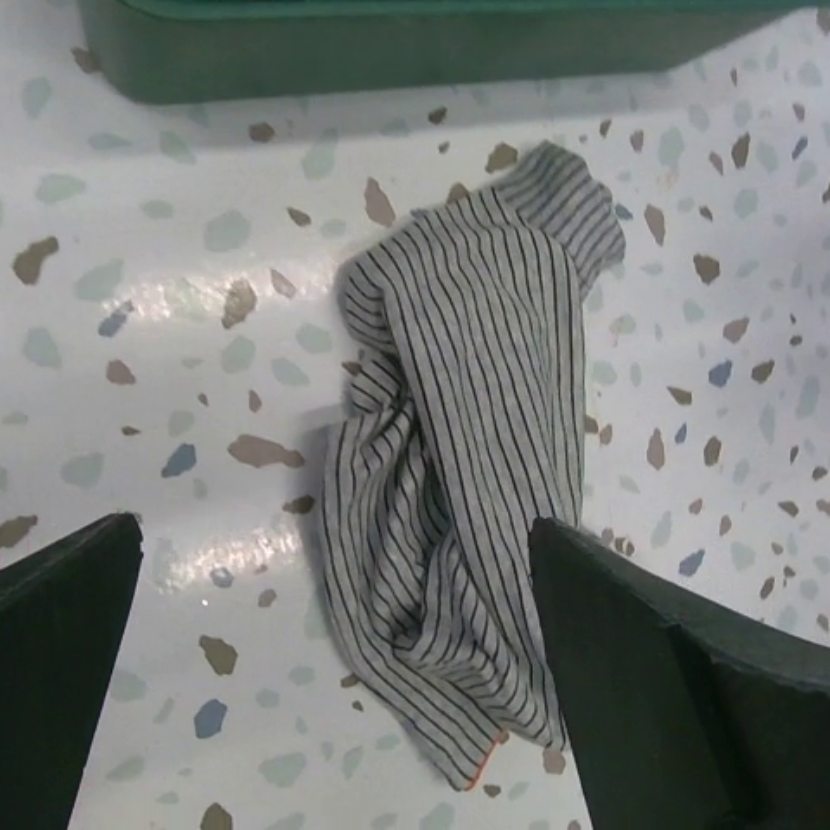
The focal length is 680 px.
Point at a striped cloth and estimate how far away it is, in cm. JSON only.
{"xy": [457, 448], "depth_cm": 26.2}
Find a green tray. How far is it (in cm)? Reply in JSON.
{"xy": [161, 51], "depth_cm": 19.5}
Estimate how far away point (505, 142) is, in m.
0.31
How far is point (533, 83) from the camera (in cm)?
31.0
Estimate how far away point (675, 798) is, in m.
0.08
